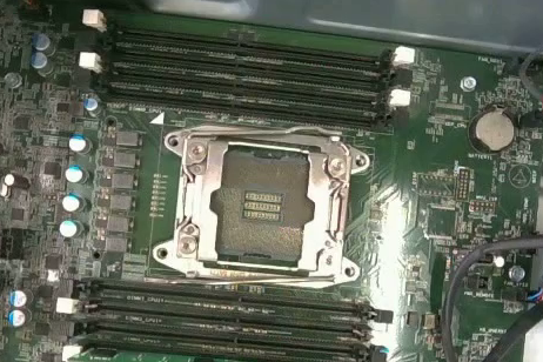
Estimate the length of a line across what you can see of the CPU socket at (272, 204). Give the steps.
True span ~ 8.4 cm
Edges: (177, 199), (346, 209)
Span in the image = sqrt((346 - 177)**2 + (209 - 199)**2) = 169 px
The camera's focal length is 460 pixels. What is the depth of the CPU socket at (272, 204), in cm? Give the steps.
Distance = focal length * true span / span in the image = 460 * 8.4 / 169 = 22.9 cm
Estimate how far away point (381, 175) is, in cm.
23.6
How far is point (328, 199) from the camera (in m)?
0.230
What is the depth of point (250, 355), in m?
0.231
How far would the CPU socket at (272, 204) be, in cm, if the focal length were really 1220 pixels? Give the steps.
Distance = focal length * true span / span in the image = 1220 * 8.4 / 169 = 60.6 cm
